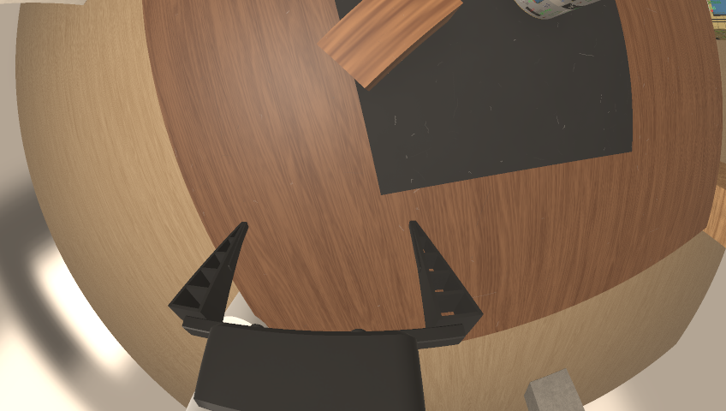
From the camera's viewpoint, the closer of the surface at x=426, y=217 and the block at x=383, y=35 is the block at x=383, y=35.
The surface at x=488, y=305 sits 30.7 centimetres from the camera.
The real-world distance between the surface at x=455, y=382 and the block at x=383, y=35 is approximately 214.6 centimetres.
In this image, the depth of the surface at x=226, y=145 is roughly 25.1 centimetres.
